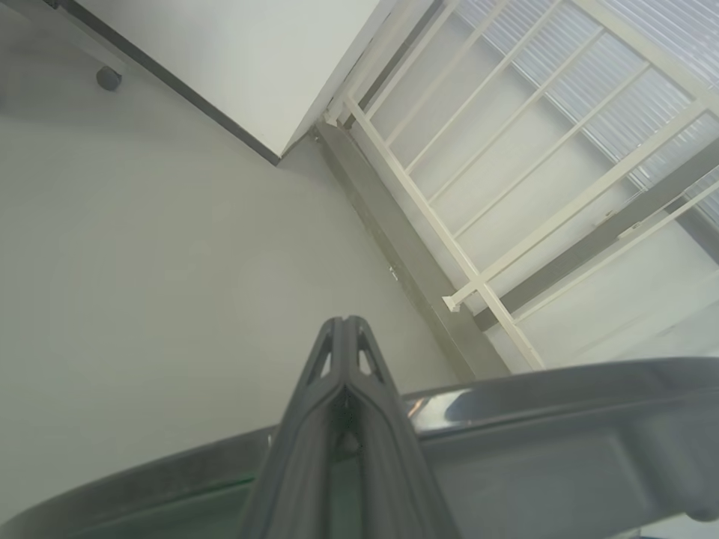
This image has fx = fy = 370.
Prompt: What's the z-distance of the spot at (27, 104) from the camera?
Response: 86.6 cm.

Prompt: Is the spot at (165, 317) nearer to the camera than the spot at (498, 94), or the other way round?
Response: The spot at (165, 317).

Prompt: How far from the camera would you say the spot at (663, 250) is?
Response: 94.8 cm.

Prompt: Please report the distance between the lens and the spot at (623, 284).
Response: 100.7 cm.

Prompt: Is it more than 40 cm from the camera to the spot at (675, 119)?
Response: Yes.

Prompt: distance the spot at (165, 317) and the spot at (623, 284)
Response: 115.8 cm.

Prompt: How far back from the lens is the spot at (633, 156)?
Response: 93.4 cm.

